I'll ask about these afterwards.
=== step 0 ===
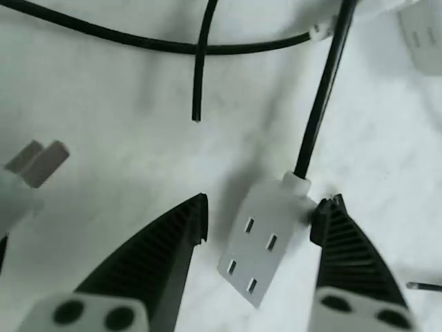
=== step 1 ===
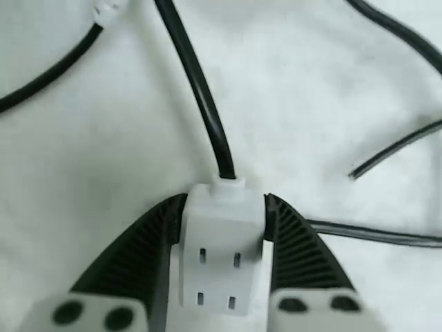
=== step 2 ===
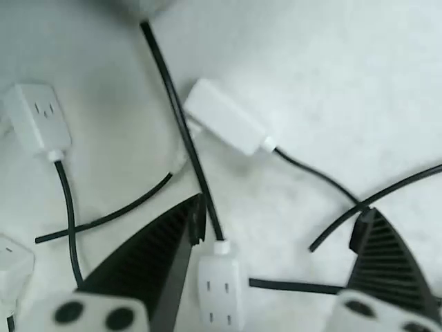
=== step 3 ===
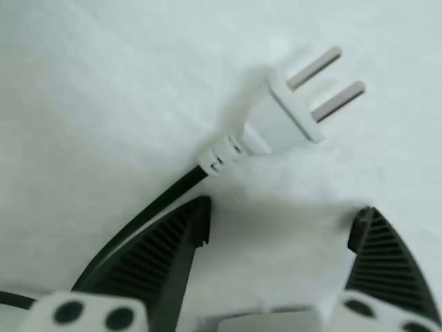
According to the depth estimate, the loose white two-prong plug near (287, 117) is 8.9cm from the camera.
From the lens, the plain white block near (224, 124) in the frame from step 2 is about 19.5cm away.
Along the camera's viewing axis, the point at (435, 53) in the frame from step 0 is 14.4cm out.
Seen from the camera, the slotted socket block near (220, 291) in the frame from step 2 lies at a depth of 21.3cm.
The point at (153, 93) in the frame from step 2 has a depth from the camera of 21.9cm.
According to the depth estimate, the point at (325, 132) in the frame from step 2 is 18.6cm from the camera.
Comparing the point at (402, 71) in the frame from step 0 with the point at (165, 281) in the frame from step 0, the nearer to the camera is the point at (165, 281) in the frame from step 0.
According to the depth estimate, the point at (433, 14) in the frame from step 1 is 10.3cm from the camera.
